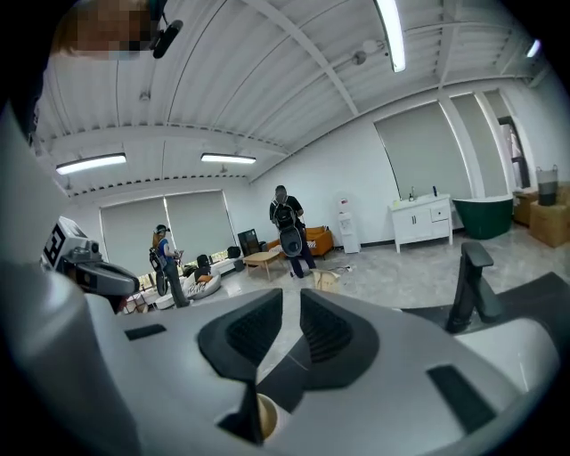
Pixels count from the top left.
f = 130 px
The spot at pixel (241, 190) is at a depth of 4.47 m.
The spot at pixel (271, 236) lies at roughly 4.52 m from the camera.
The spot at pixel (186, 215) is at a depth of 3.23 m.
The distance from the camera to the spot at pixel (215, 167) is 3.25 m.
